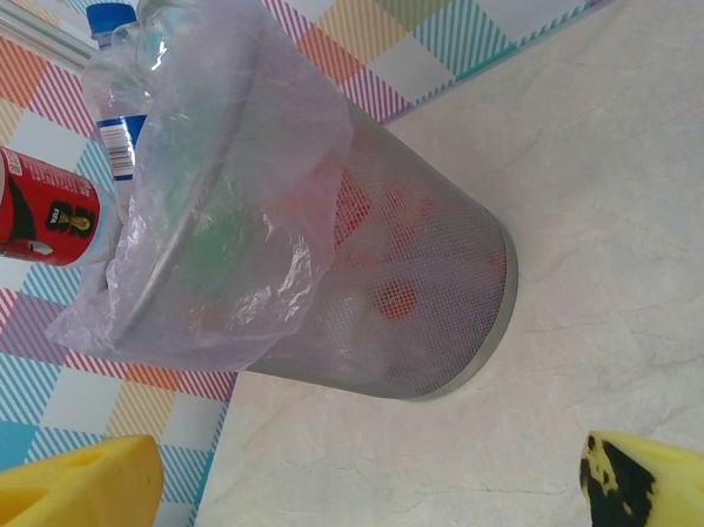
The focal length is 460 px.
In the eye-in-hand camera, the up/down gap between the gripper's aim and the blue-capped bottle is 9.4 cm up.
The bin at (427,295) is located 25.6 cm from the end effector's fingertips.
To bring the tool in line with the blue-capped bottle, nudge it left.
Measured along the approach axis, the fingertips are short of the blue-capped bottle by 28.1 cm.
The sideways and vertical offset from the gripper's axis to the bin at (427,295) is 4.5 cm right and 8.7 cm down.
